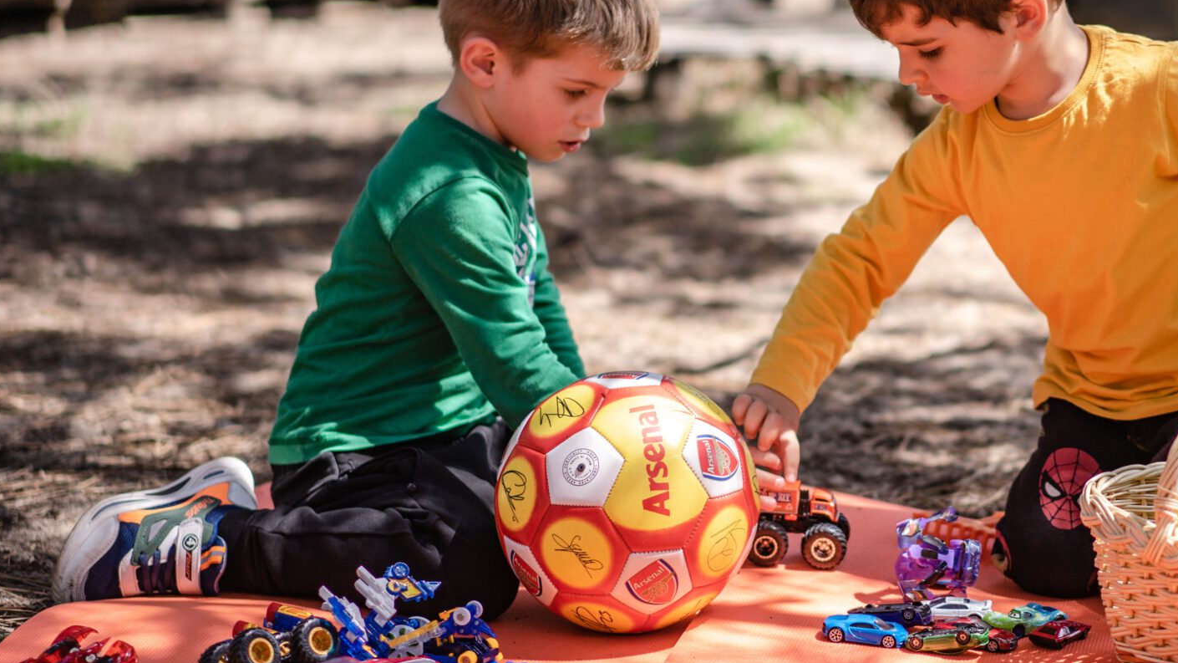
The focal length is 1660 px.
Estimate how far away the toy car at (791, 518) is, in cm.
353.9
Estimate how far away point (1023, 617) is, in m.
3.127
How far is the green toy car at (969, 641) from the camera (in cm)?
307.6
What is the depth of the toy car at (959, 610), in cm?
314.8
